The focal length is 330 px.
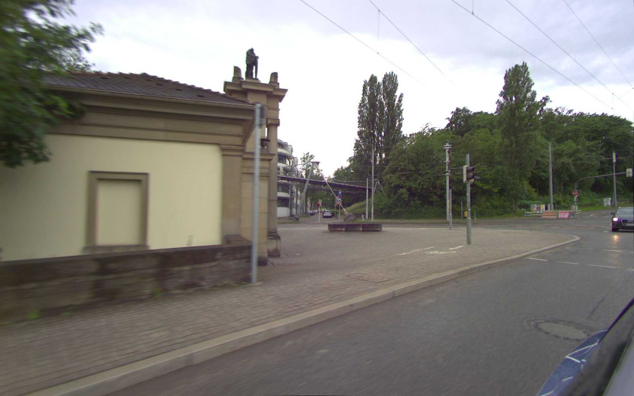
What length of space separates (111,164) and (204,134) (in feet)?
6.96

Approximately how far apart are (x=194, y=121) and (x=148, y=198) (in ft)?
6.60

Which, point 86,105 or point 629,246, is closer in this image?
point 86,105

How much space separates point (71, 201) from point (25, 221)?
2.95 ft

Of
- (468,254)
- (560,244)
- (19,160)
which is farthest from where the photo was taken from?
(560,244)

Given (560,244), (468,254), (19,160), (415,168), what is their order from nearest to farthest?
1. (19,160)
2. (468,254)
3. (560,244)
4. (415,168)

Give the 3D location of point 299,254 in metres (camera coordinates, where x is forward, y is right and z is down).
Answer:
(16.83, -0.67, 2.96)

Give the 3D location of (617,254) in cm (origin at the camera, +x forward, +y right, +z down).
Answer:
(939, 873, 167)

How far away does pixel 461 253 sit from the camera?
8860mm

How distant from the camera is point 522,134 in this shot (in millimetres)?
45374

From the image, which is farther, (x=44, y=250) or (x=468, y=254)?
(x=468, y=254)

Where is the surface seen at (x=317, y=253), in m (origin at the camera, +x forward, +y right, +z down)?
(16.20, 0.25, 2.84)

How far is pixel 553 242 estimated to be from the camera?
38.3 ft

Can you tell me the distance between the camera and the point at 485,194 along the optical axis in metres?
49.1

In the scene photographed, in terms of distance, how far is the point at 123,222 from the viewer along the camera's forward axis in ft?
24.5

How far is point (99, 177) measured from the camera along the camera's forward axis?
7240 mm

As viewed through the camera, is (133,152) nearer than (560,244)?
Yes

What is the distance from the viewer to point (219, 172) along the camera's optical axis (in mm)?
8005

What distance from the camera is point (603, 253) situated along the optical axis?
9592 mm

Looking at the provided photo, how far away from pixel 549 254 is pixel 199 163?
9823mm

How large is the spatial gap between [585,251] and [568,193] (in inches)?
2645

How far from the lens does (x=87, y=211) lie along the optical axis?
7119 mm

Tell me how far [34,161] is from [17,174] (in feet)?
2.37
